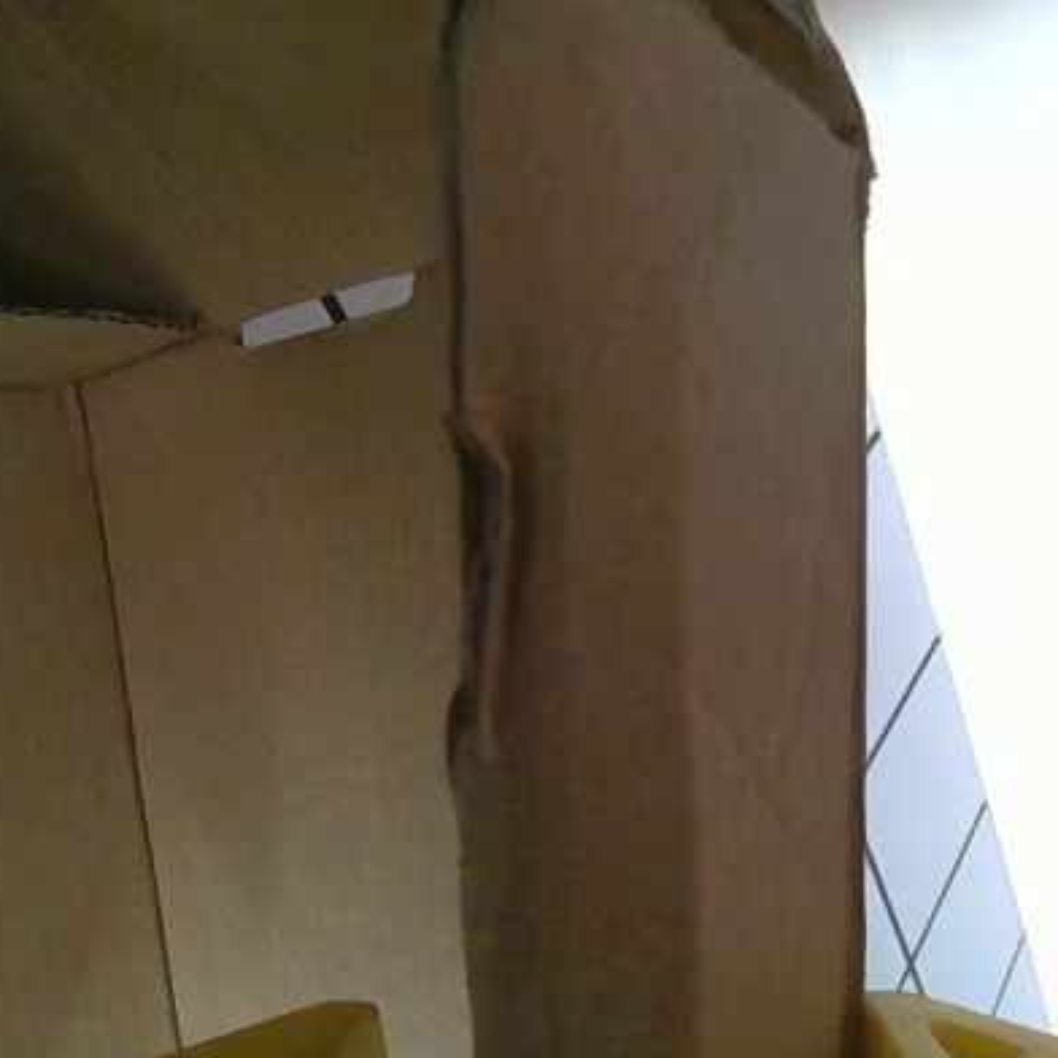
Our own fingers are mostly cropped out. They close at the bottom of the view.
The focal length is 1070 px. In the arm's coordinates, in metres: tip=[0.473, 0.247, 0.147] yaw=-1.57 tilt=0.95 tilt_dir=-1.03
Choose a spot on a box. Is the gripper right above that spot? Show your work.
Box: pixel (114, 595)
Where the gripper would land: (32, 867)
Error right in the picture: about 0.015 m
Error up in the picture: about 0.044 m
Picture right, in the arm's axes = (cos(yaw), sin(yaw)) = (cos(-1.57), sin(-1.57)) = (0.001, -1.000)
Picture up, in the arm's axes = (-sin(yaw), cos(yaw)) = (1.000, 0.001)
Move = error right * picture right + error up * picture up = 0.015 * (0.001, -1.000) + 0.044 * (1.000, 0.001) = (0.044, -0.015) m
Target = tip + move = (0.473, 0.247) + (0.044, -0.015) = (0.517, 0.232) m
Length of the move = sqrt(0.044^2 + (-0.015)^2) = 0.046 m
Lined up (within 0.02 m)? 0.046 >= 0.02, so no
